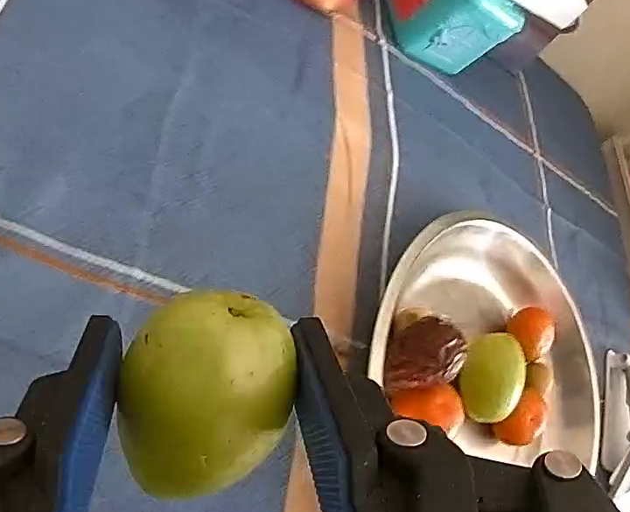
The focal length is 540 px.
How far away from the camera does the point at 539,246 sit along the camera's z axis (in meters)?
0.414

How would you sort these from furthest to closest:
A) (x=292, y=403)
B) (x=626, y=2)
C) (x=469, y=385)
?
(x=626, y=2) → (x=469, y=385) → (x=292, y=403)

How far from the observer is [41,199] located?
196mm

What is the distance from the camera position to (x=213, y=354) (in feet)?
0.322

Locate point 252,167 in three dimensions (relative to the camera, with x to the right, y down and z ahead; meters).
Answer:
(-0.031, -0.044, 0.263)

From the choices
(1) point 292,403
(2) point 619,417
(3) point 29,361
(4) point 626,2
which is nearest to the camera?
(1) point 292,403

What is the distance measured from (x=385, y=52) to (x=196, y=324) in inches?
12.72

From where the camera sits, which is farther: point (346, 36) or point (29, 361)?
point (346, 36)

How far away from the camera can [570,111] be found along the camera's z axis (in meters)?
0.582

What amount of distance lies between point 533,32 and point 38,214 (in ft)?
1.523

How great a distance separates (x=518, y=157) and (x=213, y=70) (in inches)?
11.57

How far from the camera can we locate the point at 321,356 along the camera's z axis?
4.10 inches

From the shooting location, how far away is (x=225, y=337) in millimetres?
100

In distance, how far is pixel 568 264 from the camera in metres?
0.441

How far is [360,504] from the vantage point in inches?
2.76

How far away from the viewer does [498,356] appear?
29.0 centimetres

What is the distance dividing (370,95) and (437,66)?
0.367 ft

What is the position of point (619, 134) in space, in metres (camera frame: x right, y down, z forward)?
(0.437, -0.150, 0.657)

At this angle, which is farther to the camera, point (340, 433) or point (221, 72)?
point (221, 72)

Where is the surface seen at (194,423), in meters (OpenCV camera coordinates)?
(-0.021, 0.032, 0.096)

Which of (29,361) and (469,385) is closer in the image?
(29,361)

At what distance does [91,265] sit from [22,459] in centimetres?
14.6

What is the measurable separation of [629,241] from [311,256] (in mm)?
530
